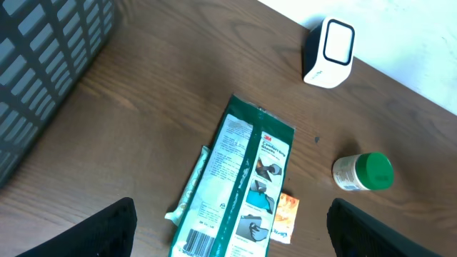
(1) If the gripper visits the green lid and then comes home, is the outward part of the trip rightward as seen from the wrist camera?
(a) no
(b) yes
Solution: b
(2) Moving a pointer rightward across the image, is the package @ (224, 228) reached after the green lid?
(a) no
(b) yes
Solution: a
